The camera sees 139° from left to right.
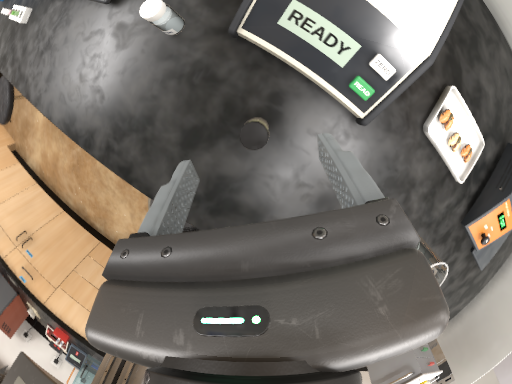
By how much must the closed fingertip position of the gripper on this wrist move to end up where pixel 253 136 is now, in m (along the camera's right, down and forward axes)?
(-0.001, -0.022, 0.023)

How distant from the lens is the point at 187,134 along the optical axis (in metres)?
0.238

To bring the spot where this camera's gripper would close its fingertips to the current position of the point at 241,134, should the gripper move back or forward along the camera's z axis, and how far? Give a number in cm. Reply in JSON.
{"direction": "forward", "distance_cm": 2.3}

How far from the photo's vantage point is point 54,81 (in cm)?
20.4

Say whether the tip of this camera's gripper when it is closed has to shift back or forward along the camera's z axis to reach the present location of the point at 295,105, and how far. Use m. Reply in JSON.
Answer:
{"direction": "forward", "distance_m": 0.068}

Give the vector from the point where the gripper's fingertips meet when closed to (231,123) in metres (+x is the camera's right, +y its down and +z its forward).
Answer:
(-0.027, -0.053, 0.080)

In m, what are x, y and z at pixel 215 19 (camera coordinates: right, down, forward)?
(-0.046, -0.197, 0.182)

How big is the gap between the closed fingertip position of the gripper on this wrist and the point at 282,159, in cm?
9.9

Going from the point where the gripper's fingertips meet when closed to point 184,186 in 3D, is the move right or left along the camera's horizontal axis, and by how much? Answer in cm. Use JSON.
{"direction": "left", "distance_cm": 4.6}

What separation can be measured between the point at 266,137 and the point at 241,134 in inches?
0.83

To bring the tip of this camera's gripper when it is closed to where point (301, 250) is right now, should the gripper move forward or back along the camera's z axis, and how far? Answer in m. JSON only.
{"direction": "back", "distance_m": 0.094}

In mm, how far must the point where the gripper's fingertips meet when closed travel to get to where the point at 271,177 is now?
105

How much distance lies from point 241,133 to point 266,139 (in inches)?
0.85

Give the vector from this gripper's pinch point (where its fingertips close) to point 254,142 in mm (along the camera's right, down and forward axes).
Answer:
(0, -17, 25)

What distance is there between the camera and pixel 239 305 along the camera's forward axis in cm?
4.6

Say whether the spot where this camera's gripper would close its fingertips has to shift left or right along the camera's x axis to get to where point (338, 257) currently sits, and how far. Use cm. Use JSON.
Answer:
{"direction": "right", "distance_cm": 2.3}

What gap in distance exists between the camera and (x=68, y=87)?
0.691ft

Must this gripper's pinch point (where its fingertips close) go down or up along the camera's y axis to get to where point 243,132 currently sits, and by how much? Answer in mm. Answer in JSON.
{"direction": "up", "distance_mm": 25}

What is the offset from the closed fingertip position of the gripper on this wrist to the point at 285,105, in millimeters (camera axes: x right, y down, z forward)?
(34, -71, 69)

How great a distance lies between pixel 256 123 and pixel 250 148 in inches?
0.87
